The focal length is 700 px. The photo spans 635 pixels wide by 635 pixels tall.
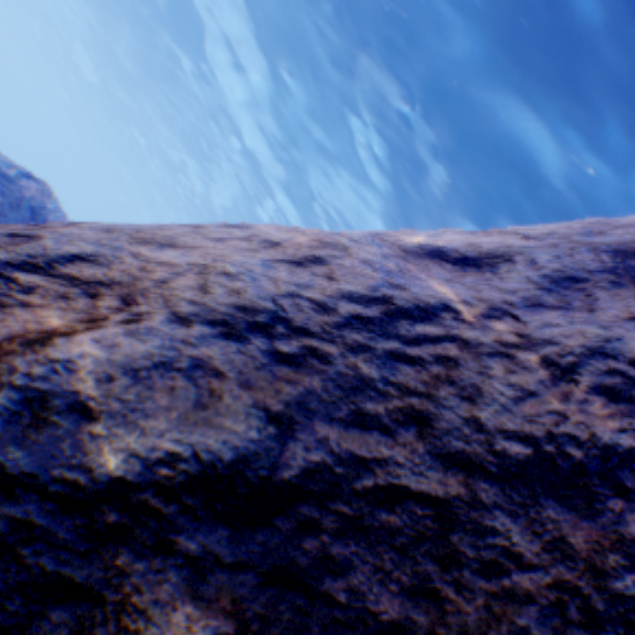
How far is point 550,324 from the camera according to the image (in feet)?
7.42

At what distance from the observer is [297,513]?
5.38 ft

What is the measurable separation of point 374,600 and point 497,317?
1036 mm

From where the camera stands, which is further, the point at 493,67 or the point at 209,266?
the point at 493,67

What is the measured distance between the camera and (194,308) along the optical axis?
187 centimetres

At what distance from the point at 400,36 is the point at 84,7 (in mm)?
27859

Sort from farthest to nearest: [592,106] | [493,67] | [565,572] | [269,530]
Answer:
[493,67] > [592,106] > [565,572] > [269,530]

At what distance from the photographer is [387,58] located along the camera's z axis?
14.1m

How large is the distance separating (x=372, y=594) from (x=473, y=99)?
12082mm

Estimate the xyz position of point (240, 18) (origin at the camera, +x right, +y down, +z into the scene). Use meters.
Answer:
(-2.08, -8.43, 19.47)

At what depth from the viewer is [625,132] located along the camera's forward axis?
973cm

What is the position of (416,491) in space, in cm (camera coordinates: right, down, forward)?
(25, 42, 174)

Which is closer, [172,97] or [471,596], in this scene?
[471,596]

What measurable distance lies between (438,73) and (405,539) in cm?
1252

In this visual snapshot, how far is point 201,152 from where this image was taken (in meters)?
32.5

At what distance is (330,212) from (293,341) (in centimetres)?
2086

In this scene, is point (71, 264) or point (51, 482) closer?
point (51, 482)

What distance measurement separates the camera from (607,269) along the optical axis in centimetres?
262

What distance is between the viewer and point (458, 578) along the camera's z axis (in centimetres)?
167

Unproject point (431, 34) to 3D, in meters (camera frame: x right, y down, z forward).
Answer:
(2.12, -5.20, 12.33)

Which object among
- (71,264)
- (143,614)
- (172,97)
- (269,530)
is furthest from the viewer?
(172,97)

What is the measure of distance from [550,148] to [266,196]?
683 inches

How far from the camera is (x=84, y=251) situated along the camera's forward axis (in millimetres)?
2082
